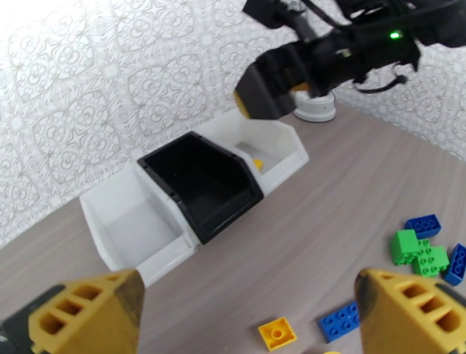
If a loop walks image rows from top to bottom, which of the green brick located at (405, 248) or the blue brick located at (340, 322) does it hit first?
The green brick
Turn the image upside down: which of the green brick located at (405, 248) or the blue brick located at (340, 322) would now appear higher?
The blue brick
From the camera's view, which way should the gripper move to reach the green brick located at (405, 248): left or right?
Right
If the gripper pulled the green brick located at (405, 248) sideways toward itself, which way would the green brick located at (405, 248) slide, right or left, from the camera's view?
Left
